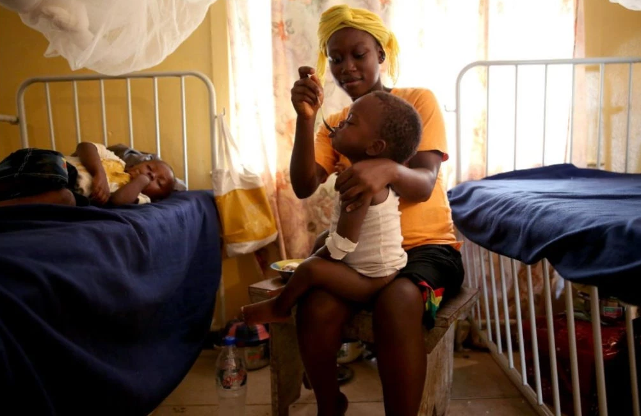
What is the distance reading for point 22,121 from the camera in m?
1.77

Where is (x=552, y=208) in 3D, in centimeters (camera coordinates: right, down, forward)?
(48, 0, 90)

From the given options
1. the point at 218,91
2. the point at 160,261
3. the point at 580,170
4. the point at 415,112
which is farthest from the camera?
the point at 218,91

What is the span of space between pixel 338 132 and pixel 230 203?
0.80 meters

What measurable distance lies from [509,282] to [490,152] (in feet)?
1.71

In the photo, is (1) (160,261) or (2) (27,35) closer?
(1) (160,261)

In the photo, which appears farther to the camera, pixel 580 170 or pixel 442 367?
pixel 580 170

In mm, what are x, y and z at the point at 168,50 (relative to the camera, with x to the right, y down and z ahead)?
(-465, -481, 1339)

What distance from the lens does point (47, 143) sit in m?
1.96

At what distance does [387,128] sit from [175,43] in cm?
77

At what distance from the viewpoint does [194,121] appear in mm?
1904

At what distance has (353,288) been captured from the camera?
95 centimetres

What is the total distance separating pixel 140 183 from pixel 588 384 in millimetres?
1510

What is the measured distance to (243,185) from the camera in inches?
66.1

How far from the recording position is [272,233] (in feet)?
5.59

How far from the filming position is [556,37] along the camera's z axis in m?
1.66

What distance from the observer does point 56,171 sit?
1178 mm

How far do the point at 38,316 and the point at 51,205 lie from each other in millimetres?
385

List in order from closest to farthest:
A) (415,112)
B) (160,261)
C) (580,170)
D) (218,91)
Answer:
1. (415,112)
2. (160,261)
3. (580,170)
4. (218,91)

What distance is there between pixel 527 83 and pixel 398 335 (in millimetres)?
1265

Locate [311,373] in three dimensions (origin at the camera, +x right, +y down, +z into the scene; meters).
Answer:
(-0.02, 0.36, 0.95)

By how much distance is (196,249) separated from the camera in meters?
1.52
